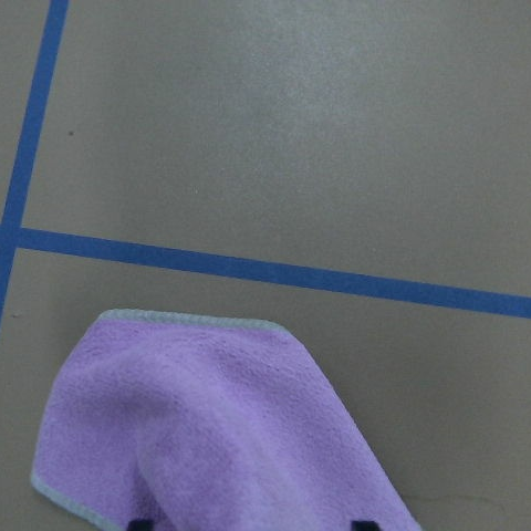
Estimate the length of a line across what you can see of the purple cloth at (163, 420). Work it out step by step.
True size ≈ 13.6 cm
Endpoints: (42, 420), (352, 420)
Apparent size = 352 - 42 = 310 px
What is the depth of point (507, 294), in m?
0.244
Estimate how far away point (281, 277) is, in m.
0.247
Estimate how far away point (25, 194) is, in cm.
25.6
